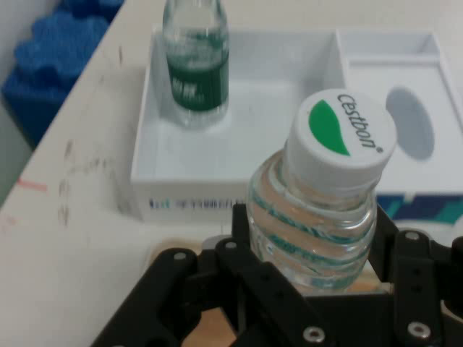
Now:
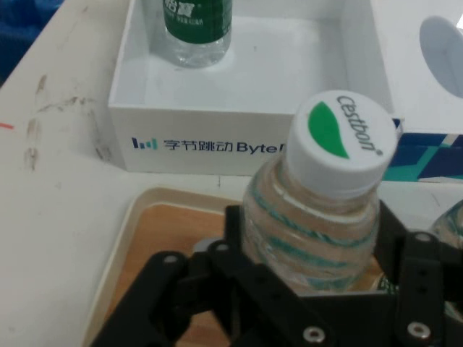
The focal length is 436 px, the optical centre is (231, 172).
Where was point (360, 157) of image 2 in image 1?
moved
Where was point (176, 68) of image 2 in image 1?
[182, 129]
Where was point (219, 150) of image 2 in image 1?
[221, 205]
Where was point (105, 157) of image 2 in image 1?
[125, 210]
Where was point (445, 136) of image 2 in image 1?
[405, 193]
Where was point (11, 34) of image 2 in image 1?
[35, 95]
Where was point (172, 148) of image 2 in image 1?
[182, 206]
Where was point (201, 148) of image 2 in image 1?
[206, 205]
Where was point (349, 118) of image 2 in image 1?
moved
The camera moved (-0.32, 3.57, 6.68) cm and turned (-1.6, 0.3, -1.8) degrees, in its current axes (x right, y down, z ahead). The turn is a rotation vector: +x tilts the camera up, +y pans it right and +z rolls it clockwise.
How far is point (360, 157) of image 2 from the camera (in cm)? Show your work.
Same point in image 1: it moved, so can't triangulate
Depth ≈ 13.1 cm
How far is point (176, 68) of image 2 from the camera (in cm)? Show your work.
Same point in image 1: (182, 129)
Lens distortion: small
Without the rotation = (182, 129) rotated by (1.6, -0.3, 1.8) degrees = (181, 115)
Disparity in y = 115 - 68 = 47 px
Pixels from centre = 115 - 172 = -57 px
Depth = (focal length * move down - pixels from centre * move ahead) / disparity = (436 * 3.57 - (-57) * 6.68) / 47 = (1556.52 - (-380.76)) / 47 = 1937.28 / 47 = 41.2 cm
